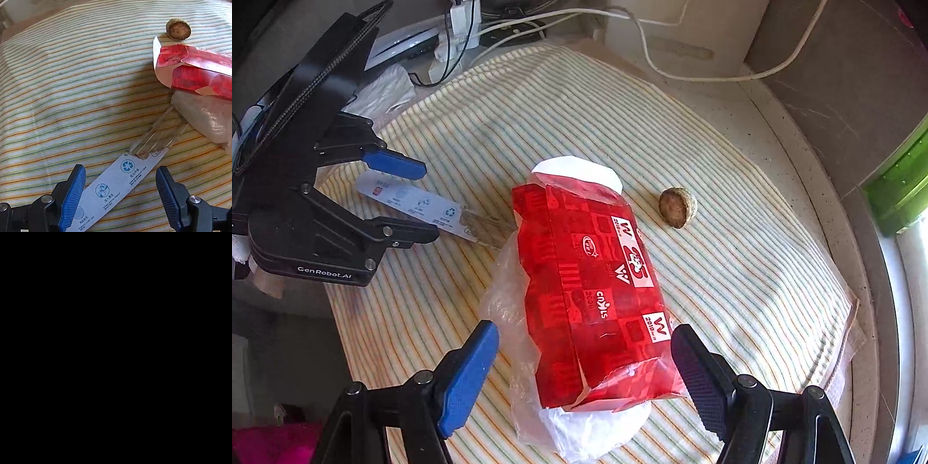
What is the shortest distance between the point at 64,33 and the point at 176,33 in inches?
6.43

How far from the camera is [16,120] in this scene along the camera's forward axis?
16.7 cm

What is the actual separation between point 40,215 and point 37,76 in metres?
0.177

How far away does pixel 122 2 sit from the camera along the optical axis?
0.237 metres

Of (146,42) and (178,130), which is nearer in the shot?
(178,130)

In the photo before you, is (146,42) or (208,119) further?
(146,42)

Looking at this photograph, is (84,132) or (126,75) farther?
(126,75)

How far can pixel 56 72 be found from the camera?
0.186 meters

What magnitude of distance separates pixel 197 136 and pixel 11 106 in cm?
22.4

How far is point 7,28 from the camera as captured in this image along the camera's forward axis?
9.74 inches

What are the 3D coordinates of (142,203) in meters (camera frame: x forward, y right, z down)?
(0.124, 0.024, 0.078)

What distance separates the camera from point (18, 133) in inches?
6.34

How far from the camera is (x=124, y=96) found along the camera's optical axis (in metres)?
0.165

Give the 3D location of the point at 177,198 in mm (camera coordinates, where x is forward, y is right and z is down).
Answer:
(71, 33, 43)

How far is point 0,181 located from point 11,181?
2.0 cm

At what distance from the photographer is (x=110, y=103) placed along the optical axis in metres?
0.163

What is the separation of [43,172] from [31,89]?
0.105 meters

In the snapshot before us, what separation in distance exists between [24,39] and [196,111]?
0.928ft

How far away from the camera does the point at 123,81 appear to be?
172mm

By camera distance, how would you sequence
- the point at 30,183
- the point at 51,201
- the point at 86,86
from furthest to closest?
1. the point at 86,86
2. the point at 30,183
3. the point at 51,201

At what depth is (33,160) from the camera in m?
0.148

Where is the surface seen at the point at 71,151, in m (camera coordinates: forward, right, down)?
(0.148, -0.043, 0.035)

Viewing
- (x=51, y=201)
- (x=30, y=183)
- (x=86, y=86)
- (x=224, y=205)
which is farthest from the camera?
(x=86, y=86)
